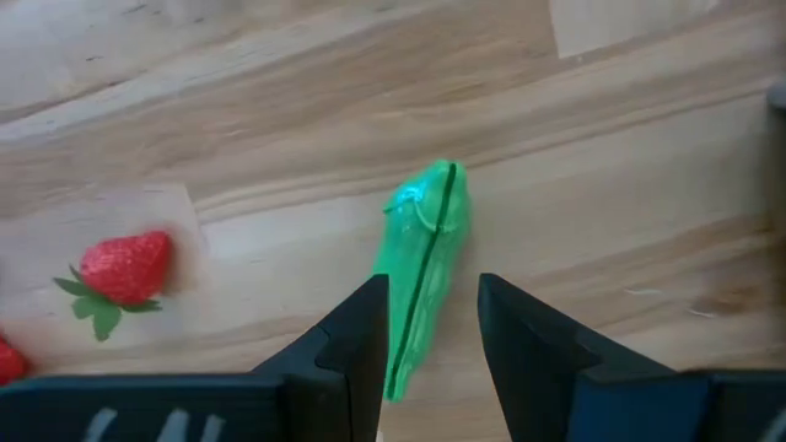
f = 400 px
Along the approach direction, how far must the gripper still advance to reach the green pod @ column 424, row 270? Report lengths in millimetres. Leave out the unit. 39
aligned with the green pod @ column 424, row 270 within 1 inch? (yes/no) Yes
